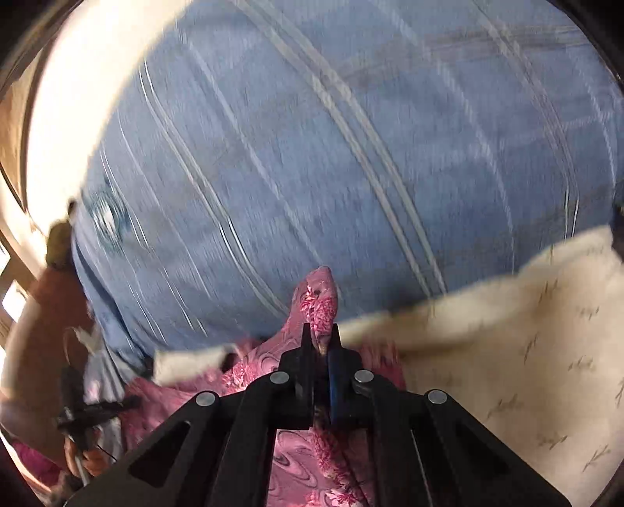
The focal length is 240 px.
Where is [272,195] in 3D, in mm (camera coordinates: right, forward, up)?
(-34, 184, 56)

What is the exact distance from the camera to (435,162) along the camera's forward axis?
13.6cm

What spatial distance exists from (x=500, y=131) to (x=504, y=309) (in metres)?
0.129

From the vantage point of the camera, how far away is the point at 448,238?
0.514 feet

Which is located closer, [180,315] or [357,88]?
[357,88]

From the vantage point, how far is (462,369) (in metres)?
0.135

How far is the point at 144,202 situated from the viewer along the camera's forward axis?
0.781 feet

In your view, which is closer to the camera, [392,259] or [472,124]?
[472,124]

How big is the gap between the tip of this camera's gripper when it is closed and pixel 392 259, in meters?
0.087

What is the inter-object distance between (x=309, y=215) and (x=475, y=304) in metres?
0.148

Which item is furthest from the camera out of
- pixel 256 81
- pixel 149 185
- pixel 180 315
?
pixel 180 315

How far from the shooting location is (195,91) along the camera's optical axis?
0.514ft

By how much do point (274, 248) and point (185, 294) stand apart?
16.4 cm

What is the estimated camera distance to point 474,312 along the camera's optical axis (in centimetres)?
15.3

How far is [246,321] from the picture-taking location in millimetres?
271

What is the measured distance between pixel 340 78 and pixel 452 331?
0.199 meters

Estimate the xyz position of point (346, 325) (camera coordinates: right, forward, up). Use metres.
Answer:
(0.031, 0.223, -0.057)

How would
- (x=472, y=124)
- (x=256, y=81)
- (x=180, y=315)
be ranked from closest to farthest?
1. (x=472, y=124)
2. (x=256, y=81)
3. (x=180, y=315)

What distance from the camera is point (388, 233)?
0.170 meters

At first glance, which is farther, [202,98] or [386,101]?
[202,98]

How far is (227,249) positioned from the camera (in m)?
0.225

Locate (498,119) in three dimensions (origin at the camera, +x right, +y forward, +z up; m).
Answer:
(0.128, 0.108, 0.101)

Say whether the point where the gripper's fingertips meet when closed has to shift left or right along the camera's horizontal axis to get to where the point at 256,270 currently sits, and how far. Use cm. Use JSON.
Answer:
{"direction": "left", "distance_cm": 5.6}

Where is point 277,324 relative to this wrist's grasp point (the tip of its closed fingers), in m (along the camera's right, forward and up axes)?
(-0.042, 0.128, -0.028)

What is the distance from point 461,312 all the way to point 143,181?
353mm

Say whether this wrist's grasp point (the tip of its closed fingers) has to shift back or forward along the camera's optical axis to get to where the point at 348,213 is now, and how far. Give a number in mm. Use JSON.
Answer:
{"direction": "forward", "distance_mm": 42}

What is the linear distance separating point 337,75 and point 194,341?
1.274 ft
